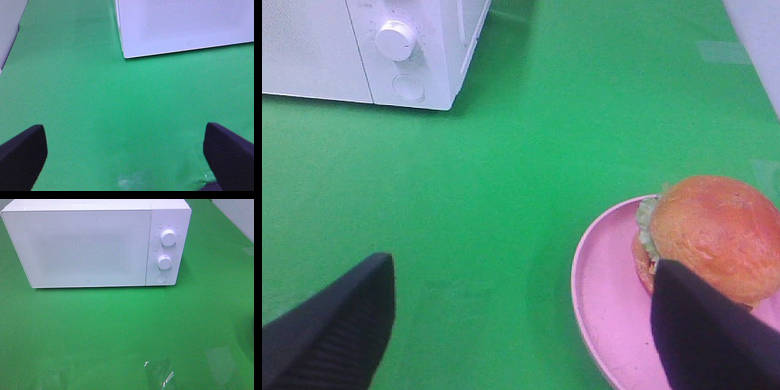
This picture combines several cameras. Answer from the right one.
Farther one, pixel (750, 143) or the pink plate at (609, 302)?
Pixel (750, 143)
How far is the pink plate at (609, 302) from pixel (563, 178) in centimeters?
14.7 cm
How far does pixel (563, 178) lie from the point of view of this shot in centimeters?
47.1 cm
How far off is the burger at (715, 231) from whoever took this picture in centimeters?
30.5 cm
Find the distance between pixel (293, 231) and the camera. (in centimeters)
42.4 cm
